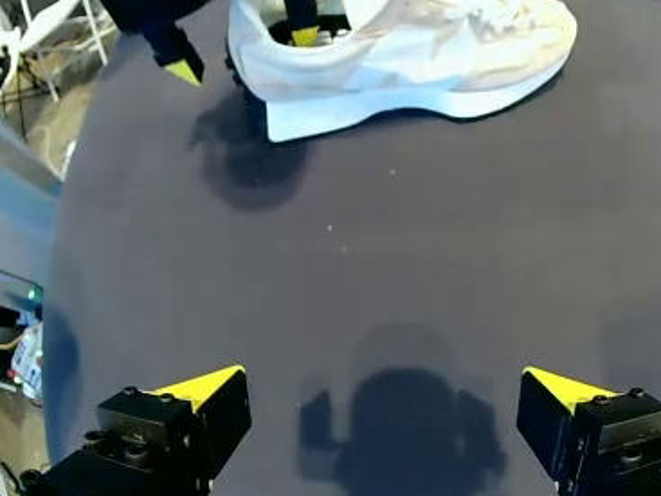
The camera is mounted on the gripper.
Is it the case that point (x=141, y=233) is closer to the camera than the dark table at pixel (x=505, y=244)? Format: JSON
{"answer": false}

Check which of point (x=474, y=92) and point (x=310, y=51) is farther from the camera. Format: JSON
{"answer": "point (x=474, y=92)"}

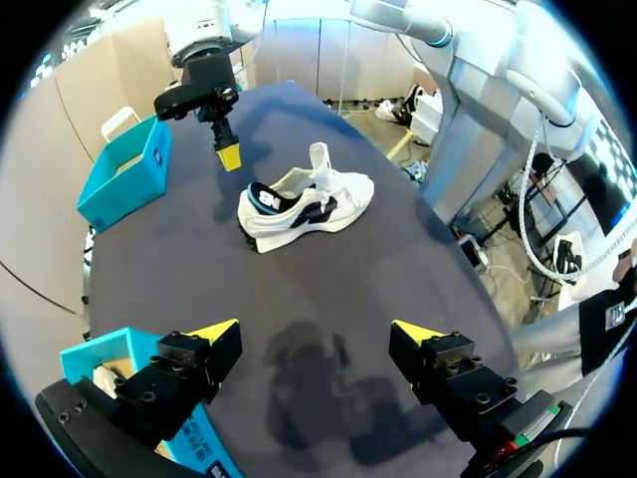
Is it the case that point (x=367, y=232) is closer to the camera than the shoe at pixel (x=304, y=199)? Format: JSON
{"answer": false}

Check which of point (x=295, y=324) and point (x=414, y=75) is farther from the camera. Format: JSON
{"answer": "point (x=414, y=75)"}

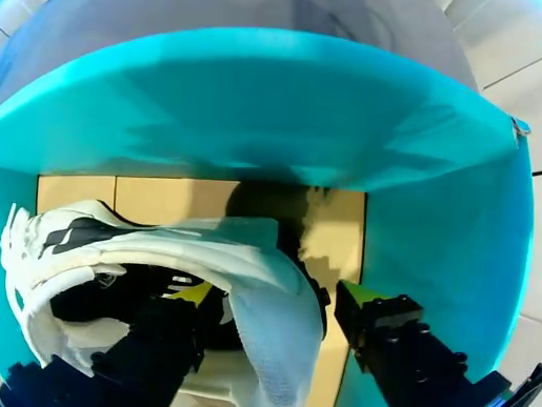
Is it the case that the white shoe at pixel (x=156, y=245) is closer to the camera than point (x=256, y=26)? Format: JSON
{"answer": true}

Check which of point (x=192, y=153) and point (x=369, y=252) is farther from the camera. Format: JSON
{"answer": "point (x=369, y=252)"}

